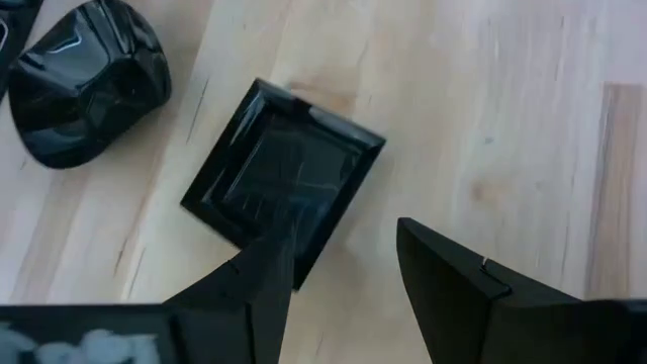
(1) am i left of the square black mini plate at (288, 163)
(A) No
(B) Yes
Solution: (A) No
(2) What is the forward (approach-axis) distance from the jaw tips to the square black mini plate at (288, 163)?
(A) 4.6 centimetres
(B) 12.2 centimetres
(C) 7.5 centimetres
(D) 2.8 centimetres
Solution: (D) 2.8 centimetres
